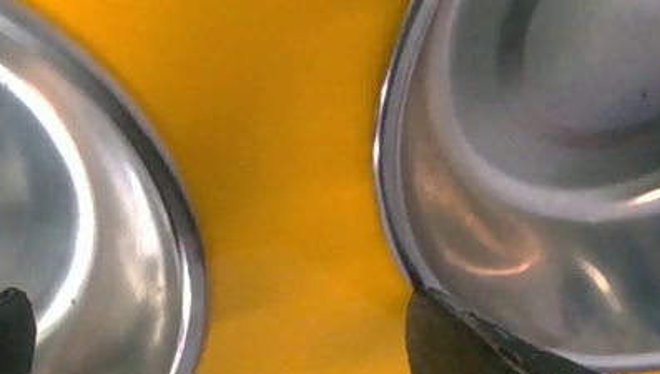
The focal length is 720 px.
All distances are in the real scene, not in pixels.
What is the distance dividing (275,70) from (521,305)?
8.2cm

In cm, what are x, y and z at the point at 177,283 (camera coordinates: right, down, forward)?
(-2.9, 1.8, 13.3)

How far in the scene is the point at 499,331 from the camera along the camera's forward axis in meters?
0.12

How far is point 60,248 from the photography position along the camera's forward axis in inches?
5.87

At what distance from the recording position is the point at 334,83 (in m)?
0.12

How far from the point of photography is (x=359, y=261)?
0.468 feet

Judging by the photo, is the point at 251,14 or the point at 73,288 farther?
the point at 73,288

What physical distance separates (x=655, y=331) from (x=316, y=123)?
10.1cm

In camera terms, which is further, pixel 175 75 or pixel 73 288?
pixel 73 288

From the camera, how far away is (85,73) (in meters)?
0.10

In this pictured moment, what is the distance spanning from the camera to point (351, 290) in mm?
145

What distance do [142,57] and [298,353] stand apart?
0.07m

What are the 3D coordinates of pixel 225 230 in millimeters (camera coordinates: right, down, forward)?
(-19, 8, 130)

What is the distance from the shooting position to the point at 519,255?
0.548 ft

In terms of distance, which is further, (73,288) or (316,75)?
(73,288)

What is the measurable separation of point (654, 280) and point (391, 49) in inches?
3.71

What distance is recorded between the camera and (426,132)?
0.464 ft

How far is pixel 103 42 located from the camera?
0.344 ft

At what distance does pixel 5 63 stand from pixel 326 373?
0.295ft

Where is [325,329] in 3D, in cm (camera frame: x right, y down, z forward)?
(-0.2, 2.9, 14.8)
